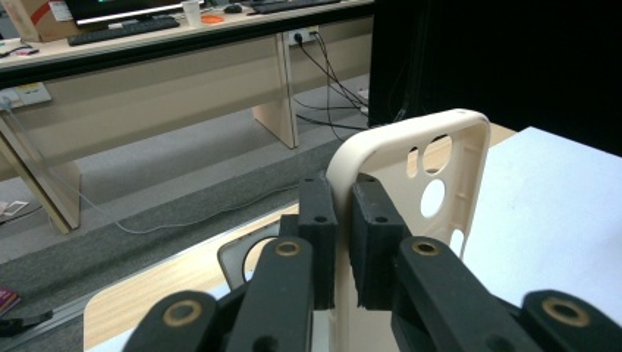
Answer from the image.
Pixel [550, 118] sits 108 centimeters from the camera.
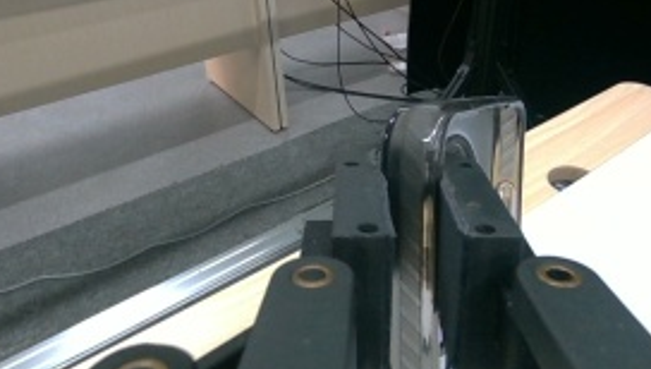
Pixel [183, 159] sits 176 centimeters from the camera.
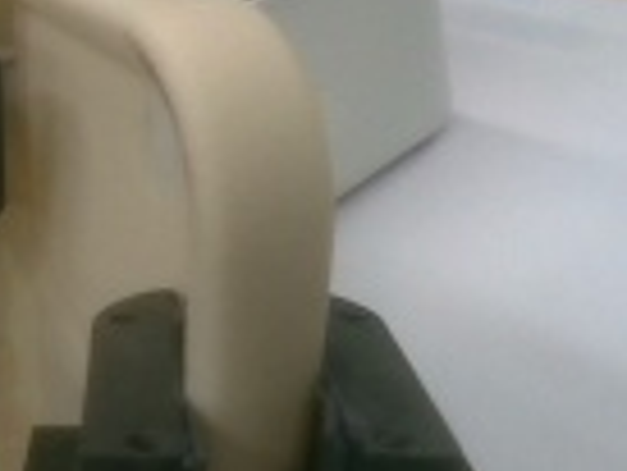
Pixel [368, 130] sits 38 centimeters from the camera.
